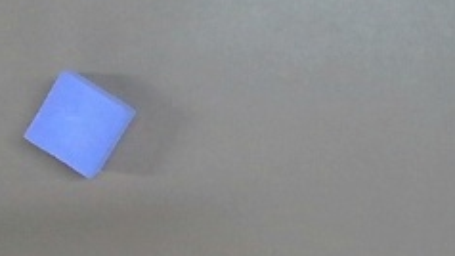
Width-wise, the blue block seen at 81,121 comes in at 6.3 cm.
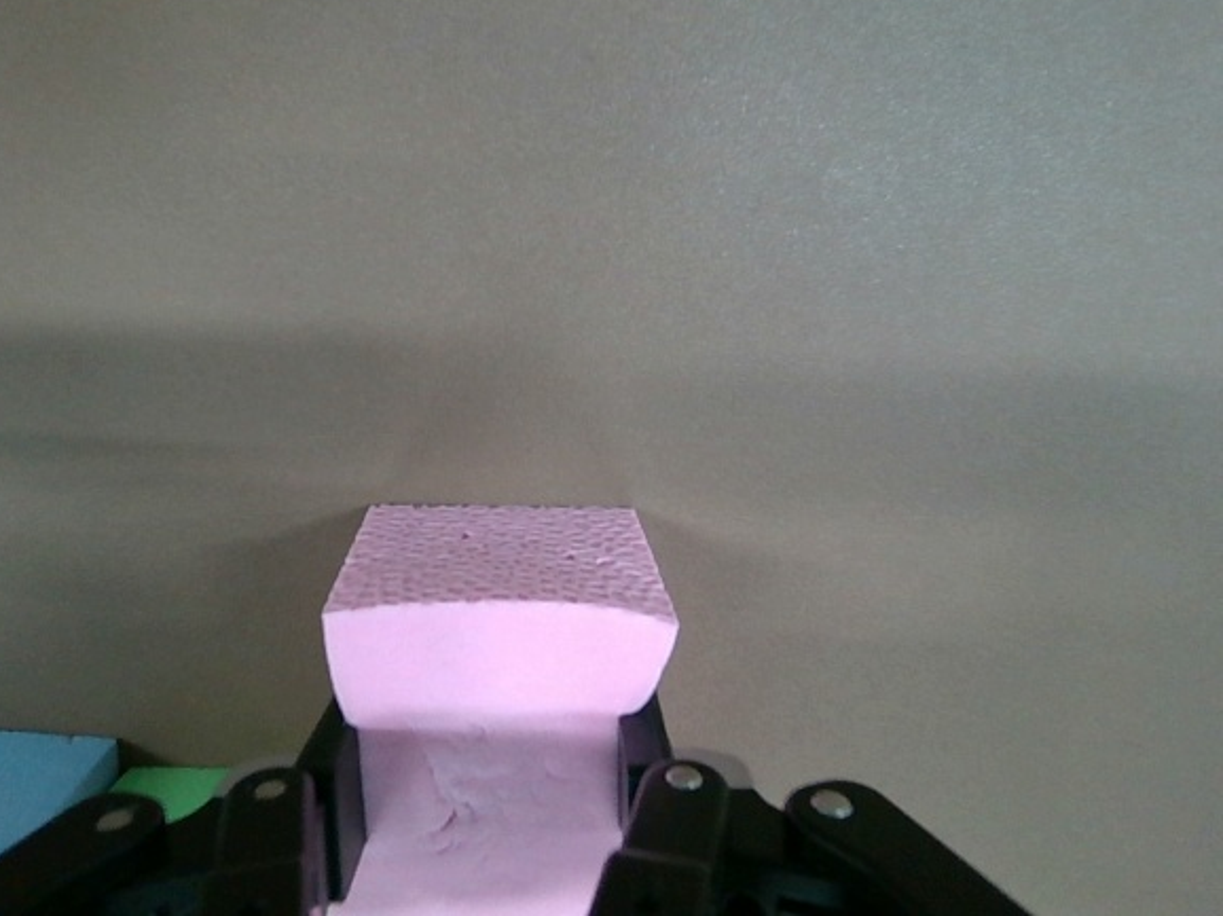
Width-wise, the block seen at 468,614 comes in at 5.6 cm.
